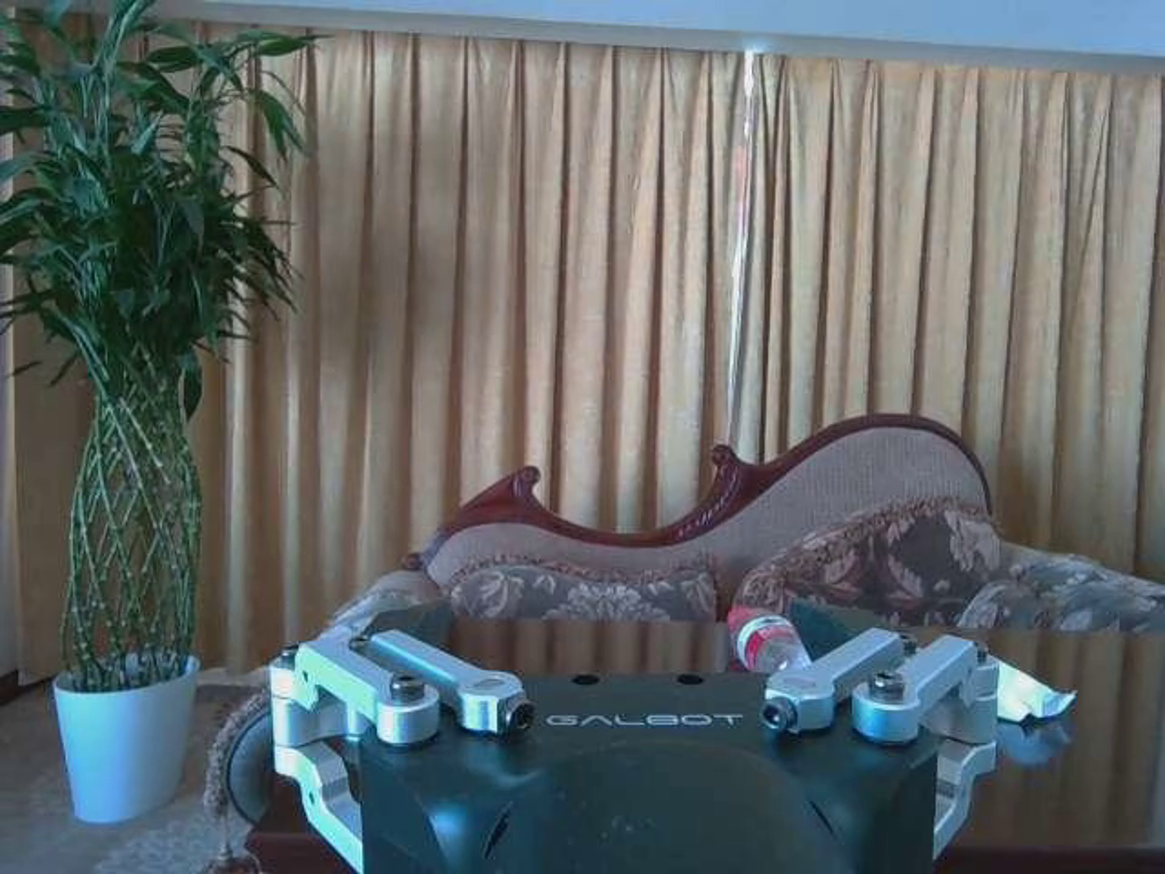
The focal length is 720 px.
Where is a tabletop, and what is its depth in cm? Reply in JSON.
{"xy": [1093, 747], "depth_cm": 58.0}
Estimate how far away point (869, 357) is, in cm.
267.0
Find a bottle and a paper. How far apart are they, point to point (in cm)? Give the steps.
Bottle: pixel (769, 640), depth ≈ 67.6 cm
Paper: pixel (1031, 694), depth ≈ 62.5 cm
Difference in the image plane ≈ 22.2 cm
Depth difference = 67.6 − 62.5 = 5.1 cm
Straight-line distance = √(difference in the image plane² + depth difference²) = √(22.2² + 5.1²) = 22.8 cm
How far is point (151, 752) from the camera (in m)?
1.827
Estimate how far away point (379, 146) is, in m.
2.506
